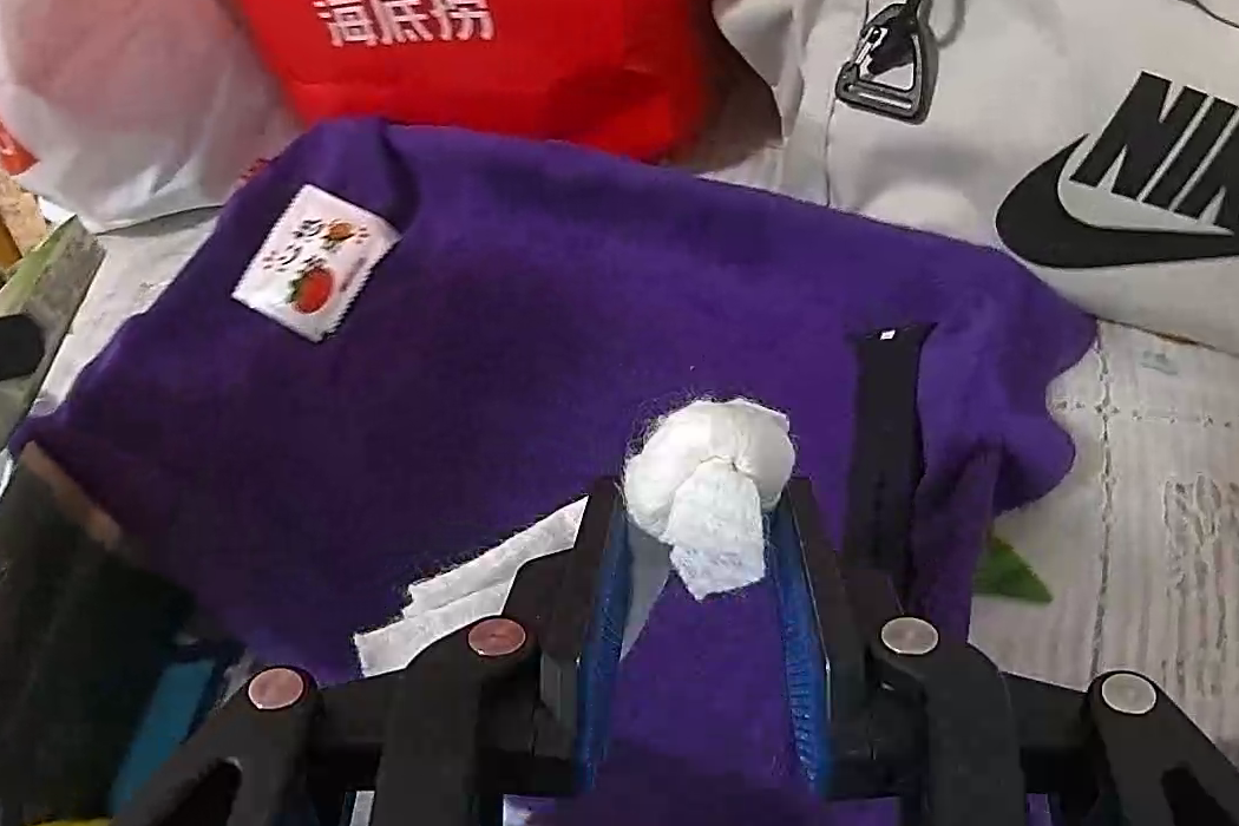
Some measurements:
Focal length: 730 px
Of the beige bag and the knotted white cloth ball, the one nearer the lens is the knotted white cloth ball.
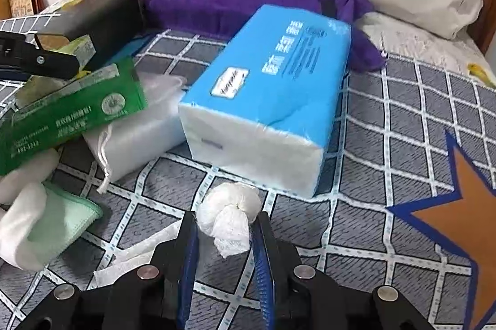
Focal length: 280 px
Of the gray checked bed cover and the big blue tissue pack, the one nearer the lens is the big blue tissue pack.
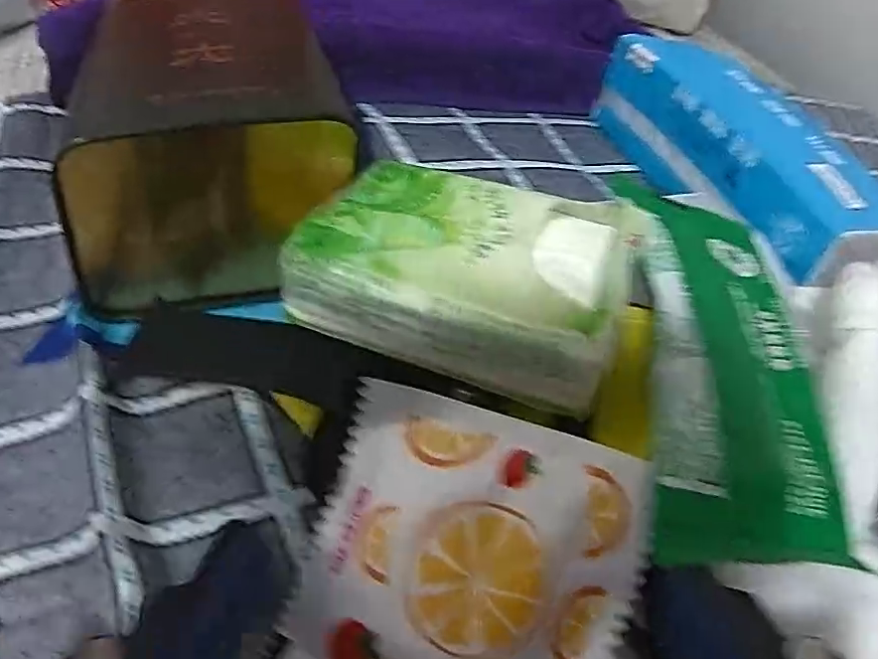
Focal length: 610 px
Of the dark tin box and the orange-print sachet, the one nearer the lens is the orange-print sachet.
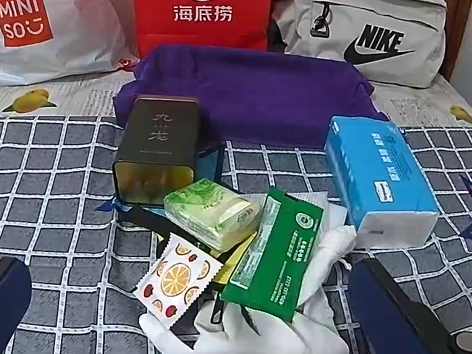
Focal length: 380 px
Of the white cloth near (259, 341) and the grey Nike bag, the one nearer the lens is the white cloth.
